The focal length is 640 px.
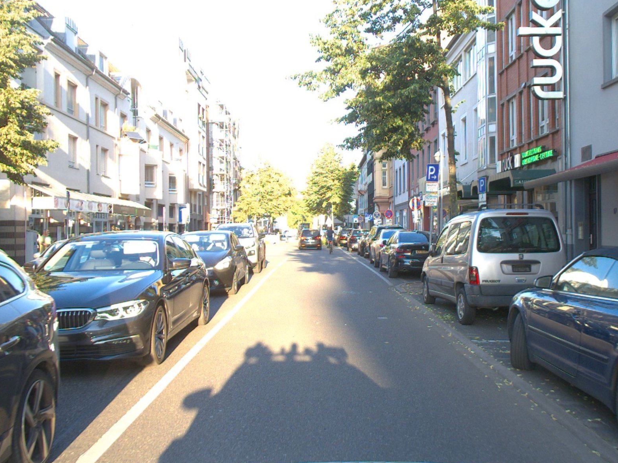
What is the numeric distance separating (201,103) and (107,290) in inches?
2506

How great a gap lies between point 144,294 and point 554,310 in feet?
13.8

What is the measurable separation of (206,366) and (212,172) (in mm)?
72686

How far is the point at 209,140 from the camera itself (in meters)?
78.8

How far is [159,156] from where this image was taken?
5035cm

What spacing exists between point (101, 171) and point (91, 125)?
2.84 meters

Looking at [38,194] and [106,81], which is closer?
[38,194]

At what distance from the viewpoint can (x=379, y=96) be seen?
639 inches

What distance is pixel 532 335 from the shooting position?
21.5ft

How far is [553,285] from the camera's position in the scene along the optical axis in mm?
6099

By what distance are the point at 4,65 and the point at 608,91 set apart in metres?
14.8

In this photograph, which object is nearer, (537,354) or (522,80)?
(537,354)

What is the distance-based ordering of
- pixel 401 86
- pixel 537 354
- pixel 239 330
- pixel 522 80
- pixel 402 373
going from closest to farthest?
pixel 537 354 → pixel 402 373 → pixel 239 330 → pixel 401 86 → pixel 522 80

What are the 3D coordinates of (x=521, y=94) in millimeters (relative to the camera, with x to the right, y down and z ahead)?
(7143, -4417, 21115)

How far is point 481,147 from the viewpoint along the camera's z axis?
2475cm

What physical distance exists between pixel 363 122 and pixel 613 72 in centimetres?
600

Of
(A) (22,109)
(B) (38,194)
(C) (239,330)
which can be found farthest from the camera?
(B) (38,194)

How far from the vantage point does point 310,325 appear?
1019cm

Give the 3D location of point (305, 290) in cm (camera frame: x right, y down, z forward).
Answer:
(-8, 139, 1581)

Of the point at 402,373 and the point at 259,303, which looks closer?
the point at 402,373

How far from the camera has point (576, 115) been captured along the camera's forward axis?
16367 millimetres

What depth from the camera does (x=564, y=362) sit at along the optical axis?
18.6 ft

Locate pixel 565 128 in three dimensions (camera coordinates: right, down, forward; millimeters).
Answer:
(7002, -2690, 17054)
